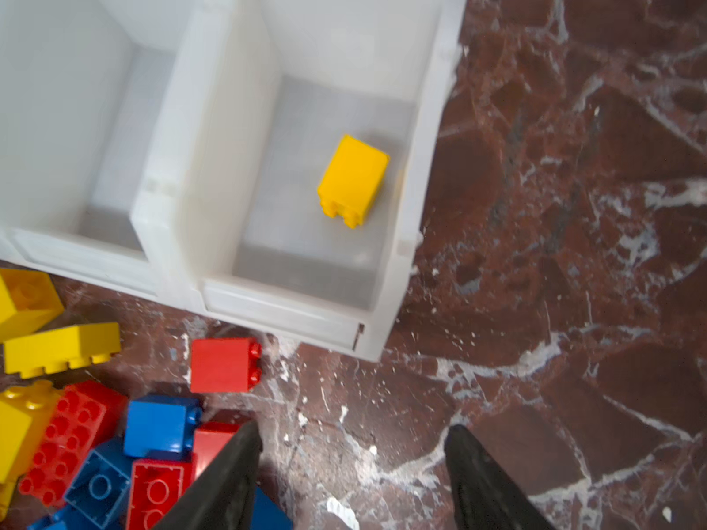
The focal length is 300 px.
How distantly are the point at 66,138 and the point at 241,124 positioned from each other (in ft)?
0.409

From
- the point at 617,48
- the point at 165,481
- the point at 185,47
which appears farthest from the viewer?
the point at 617,48

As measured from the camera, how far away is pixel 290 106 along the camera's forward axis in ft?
0.728

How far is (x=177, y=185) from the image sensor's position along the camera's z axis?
5.45 inches

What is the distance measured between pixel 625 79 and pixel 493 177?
11.8 centimetres

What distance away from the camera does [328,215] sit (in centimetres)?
20.8

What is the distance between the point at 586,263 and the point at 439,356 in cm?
11.8

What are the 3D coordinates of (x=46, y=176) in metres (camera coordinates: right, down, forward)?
(-0.197, -0.054, 0.189)

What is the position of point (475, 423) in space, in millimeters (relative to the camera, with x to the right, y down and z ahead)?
(80, 98, 198)

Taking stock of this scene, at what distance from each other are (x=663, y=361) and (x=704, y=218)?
0.316ft

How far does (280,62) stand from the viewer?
21.0cm

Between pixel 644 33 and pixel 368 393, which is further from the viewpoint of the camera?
pixel 644 33

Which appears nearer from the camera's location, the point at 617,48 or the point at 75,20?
the point at 75,20

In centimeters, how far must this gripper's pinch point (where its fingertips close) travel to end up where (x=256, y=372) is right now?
12.1

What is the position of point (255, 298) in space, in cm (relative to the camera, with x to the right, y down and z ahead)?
(-5.5, 1.8, 16.7)

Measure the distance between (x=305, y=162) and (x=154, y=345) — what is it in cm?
16.4

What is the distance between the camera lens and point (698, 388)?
19.7 cm

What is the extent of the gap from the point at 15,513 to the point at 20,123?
0.245m

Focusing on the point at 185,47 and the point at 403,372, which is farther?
the point at 403,372

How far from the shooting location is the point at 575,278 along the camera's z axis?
0.678ft

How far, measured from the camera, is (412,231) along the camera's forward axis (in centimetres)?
13.4

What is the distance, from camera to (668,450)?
193 mm

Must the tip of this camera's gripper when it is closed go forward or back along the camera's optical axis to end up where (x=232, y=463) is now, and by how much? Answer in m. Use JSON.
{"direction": "back", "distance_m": 0.020}

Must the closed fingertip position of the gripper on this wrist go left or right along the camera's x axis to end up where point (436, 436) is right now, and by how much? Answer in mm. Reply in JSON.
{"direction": "right", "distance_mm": 57}

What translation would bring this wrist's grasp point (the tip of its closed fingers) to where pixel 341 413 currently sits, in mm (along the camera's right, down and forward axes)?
(-6, 43, 108)

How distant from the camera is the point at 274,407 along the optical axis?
20.4 centimetres

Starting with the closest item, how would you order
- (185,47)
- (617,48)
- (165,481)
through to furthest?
(185,47)
(165,481)
(617,48)
